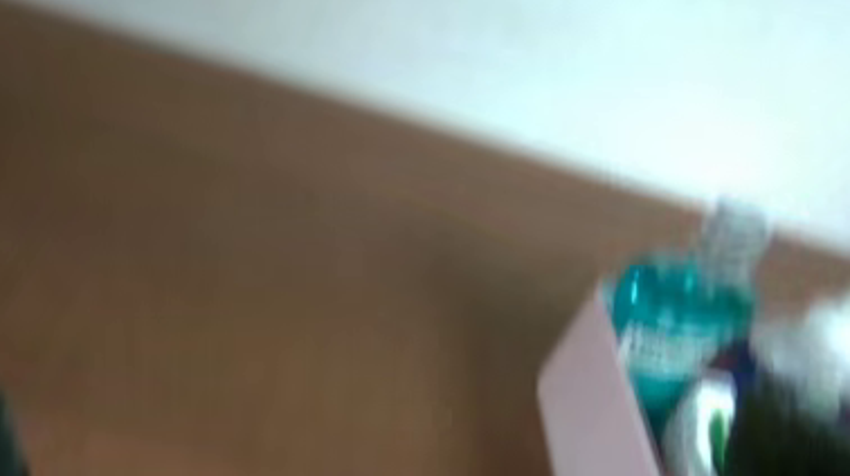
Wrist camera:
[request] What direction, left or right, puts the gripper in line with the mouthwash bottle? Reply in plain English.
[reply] I'd say right.
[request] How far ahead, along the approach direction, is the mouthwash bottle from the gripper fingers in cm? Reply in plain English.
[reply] About 25.0 centimetres, forward only.
